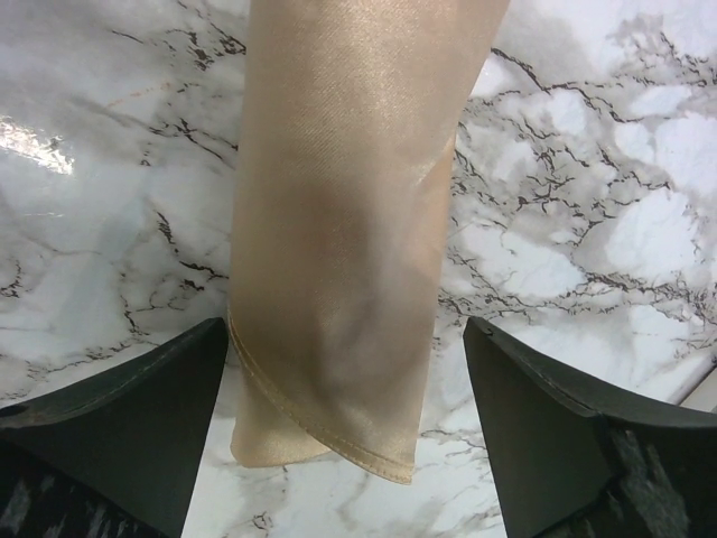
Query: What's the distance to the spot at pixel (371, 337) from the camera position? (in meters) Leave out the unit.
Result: 0.128
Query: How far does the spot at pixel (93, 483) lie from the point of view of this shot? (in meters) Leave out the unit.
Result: 0.076
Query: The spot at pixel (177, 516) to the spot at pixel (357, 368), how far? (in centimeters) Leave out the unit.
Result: 6.0
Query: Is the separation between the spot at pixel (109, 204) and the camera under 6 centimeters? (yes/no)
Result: no
